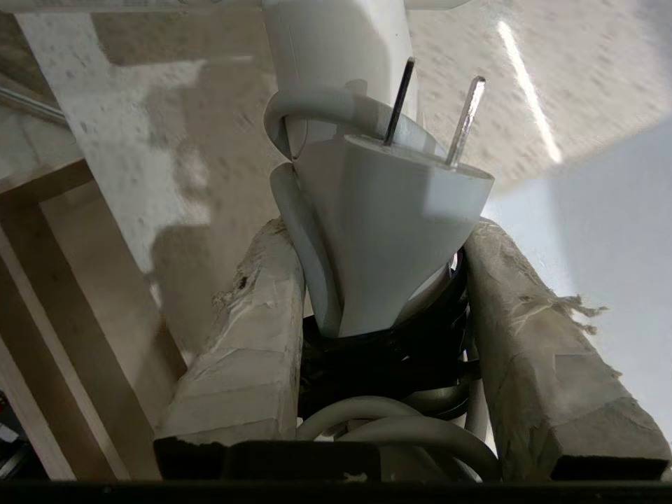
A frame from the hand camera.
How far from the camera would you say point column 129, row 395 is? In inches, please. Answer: Approximately 27.6 in.
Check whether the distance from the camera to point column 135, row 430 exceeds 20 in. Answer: Yep.
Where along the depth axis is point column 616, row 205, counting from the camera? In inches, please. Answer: Maybe 13.7 in.
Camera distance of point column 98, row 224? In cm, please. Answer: Somewhere near 68.7 cm.
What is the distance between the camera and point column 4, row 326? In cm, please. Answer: Approximately 54.5 cm.
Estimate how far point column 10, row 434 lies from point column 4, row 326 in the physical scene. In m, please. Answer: ~0.290 m
